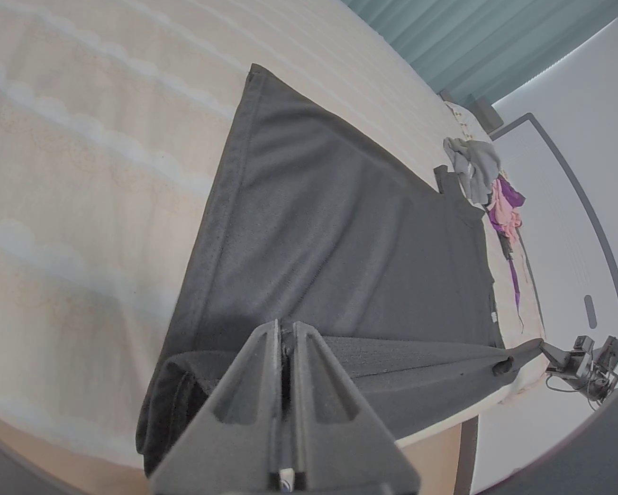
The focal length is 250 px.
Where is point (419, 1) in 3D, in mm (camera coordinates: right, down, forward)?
(700, -1383, 933)

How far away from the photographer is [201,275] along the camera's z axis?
0.425 ft

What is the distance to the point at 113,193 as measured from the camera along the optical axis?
108mm

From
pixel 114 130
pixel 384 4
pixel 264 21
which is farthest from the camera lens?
pixel 384 4

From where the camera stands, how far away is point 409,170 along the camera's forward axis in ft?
1.185

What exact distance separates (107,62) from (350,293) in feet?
0.858

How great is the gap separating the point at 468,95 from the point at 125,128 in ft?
7.247

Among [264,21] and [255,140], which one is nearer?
[255,140]

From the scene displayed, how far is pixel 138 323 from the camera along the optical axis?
0.104 metres

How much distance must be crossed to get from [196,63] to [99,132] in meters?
0.118

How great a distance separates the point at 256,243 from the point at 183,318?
0.211 feet

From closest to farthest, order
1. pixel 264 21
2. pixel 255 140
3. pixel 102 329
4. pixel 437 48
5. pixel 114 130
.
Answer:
pixel 102 329, pixel 114 130, pixel 255 140, pixel 264 21, pixel 437 48

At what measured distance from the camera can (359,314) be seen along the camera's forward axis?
19.6 centimetres

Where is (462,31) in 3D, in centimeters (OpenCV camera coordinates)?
(102.8, -130.2, 105.0)

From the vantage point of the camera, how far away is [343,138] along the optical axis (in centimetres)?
26.8

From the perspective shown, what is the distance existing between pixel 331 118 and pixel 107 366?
0.293 meters

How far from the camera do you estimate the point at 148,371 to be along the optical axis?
0.330 ft

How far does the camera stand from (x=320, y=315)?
0.171 metres

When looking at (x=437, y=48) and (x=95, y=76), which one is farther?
(x=437, y=48)

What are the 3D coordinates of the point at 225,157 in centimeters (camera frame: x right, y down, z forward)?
(-6.0, -6.3, 16.2)

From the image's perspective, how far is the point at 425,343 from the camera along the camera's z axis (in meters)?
0.240

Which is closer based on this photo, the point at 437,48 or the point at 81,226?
the point at 81,226

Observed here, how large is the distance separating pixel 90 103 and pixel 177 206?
0.309 ft
